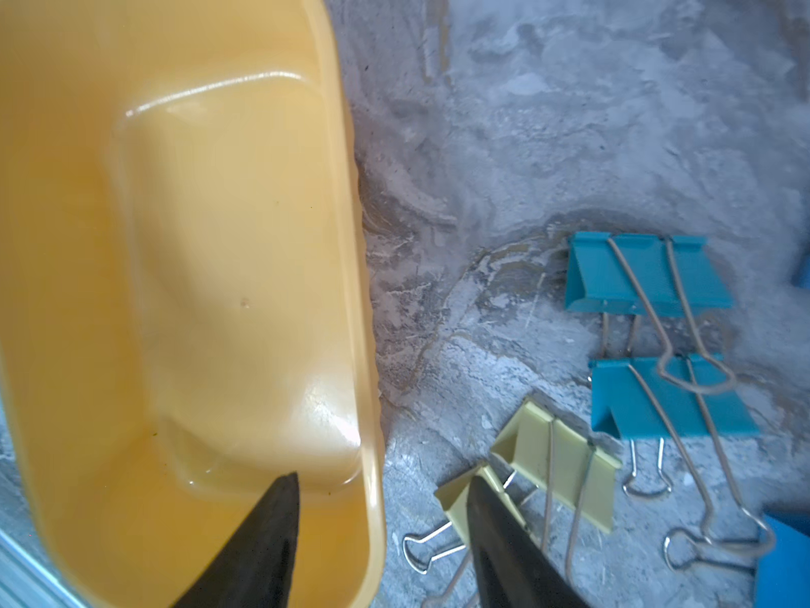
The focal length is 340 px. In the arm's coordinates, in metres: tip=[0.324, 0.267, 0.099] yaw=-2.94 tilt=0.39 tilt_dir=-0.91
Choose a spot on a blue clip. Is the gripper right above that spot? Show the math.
Blue clip: pixel (599, 290)
Where the gripper would land: (392, 466)
Error right in the image ~ 0.076 m
Error up in the image ~ 0.050 m
Image right, in the arm's axes = (cos(yaw), sin(yaw)) = (cos(-2.94), sin(-2.94)) = (-0.980, -0.200)
Image up, in the arm's axes = (-sin(yaw), cos(yaw)) = (0.200, -0.980)
Move = error right * image right + error up * image up = 0.076 * (-0.980, -0.200) + 0.050 * (0.200, -0.980) = (-0.064, -0.064) m
New position = tip + move = (0.324, 0.267) + (-0.064, -0.064) = (0.260, 0.203) m
Distance to move = sqrt((-0.064)**2 + (-0.064)**2) = 0.091 m
Lined up (within 0.02 m)? 0.091 >= 0.02, so no
